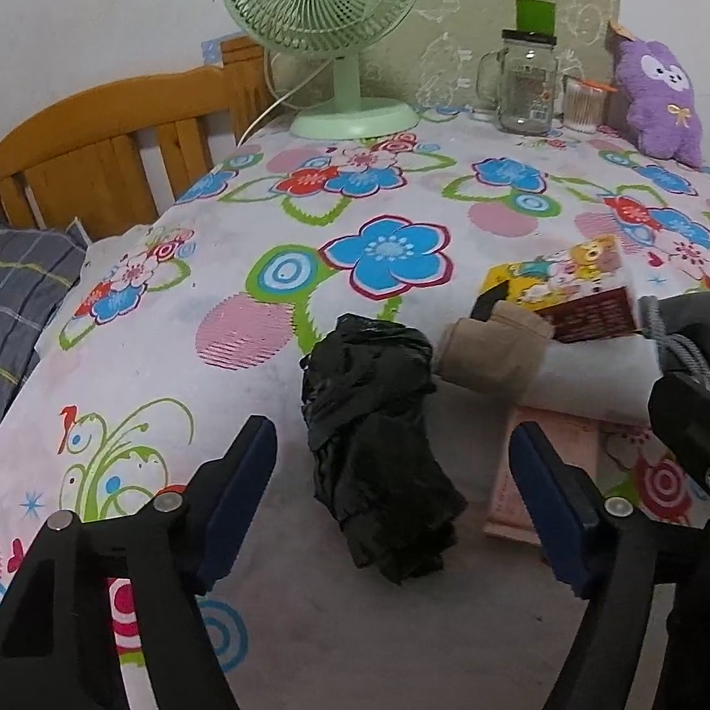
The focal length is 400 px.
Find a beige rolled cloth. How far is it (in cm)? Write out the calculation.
Pixel: (490, 356)
Opposite edges: (448, 329), (539, 367)
Size in the image = √((539 − 448)² + (367 − 329)²) = 99 px
True size ≈ 3.8 cm
Depth = focal length × true size ÷ size in the image = 400 × 3.8 ÷ 99 = 15.4 cm
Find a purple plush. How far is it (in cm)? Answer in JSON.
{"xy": [660, 96], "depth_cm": 41.4}
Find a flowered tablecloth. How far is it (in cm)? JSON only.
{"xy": [269, 356], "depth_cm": 19.2}
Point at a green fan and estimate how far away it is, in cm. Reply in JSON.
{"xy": [320, 4], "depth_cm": 31.2}
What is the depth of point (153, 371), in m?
0.184
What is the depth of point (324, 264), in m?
0.248
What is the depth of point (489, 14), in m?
0.471
